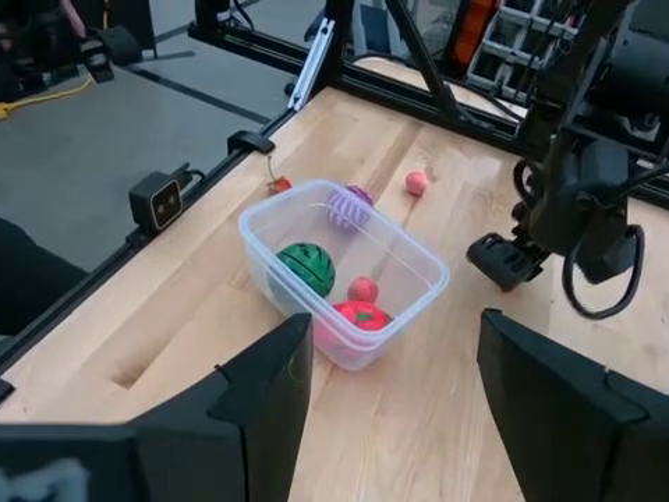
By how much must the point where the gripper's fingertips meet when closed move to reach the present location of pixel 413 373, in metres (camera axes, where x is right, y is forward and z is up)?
(0.057, 0.296, -0.091)

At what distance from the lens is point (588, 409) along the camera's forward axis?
0.06 meters

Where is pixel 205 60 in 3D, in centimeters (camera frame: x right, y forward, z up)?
(-71.2, 251.9, 105.3)

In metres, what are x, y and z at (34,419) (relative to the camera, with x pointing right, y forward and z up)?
(-0.218, 0.331, -0.122)

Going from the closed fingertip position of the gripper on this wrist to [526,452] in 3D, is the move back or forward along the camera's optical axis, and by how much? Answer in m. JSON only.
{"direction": "back", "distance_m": 0.029}

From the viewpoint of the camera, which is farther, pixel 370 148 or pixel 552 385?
pixel 370 148

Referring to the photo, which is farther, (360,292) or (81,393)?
(360,292)

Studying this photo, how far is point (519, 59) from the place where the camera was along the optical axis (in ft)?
6.74

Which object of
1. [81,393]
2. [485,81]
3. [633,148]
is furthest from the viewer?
[485,81]

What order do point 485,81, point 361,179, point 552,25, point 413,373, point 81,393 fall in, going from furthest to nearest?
point 485,81 → point 552,25 → point 361,179 → point 413,373 → point 81,393

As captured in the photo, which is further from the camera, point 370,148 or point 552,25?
point 552,25

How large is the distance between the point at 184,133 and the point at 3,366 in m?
1.80

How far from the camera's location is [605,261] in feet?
1.09

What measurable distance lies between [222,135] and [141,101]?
455mm

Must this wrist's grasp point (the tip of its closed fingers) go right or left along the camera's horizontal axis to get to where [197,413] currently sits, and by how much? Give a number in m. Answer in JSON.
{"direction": "left", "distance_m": 0.032}

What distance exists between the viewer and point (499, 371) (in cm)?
9.0

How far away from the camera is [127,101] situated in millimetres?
2117

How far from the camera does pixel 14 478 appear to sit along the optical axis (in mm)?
37

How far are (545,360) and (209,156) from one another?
1963mm

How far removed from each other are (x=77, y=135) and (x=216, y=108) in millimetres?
619

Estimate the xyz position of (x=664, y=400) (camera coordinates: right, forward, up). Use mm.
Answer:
(47, 62, -21)

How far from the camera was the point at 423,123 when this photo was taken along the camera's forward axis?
2.397 feet

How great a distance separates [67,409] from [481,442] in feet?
1.06

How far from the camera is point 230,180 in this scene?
55.6 cm

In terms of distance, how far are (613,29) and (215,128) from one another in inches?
76.29

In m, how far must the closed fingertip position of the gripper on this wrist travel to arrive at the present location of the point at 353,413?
0.28

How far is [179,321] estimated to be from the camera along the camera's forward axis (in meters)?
0.41
